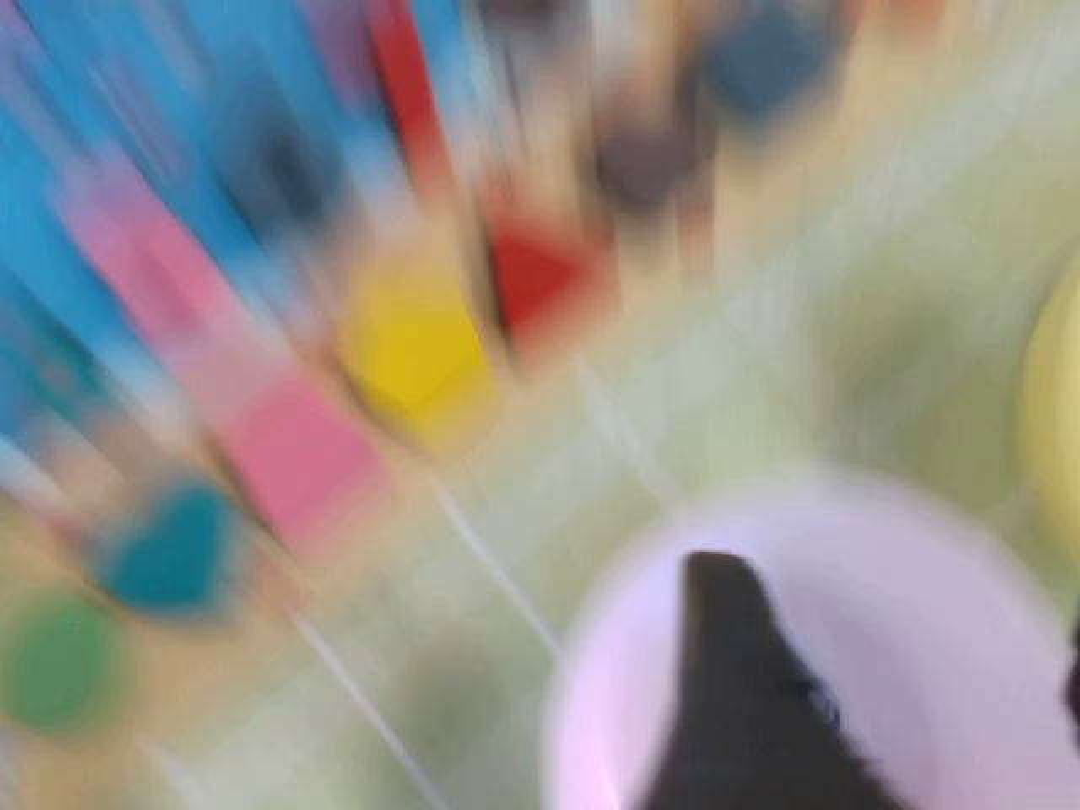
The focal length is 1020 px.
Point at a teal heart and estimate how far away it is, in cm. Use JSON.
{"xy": [166, 564], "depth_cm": 25.9}
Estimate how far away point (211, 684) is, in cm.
26.1
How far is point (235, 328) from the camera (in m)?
0.260
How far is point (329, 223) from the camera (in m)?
0.265
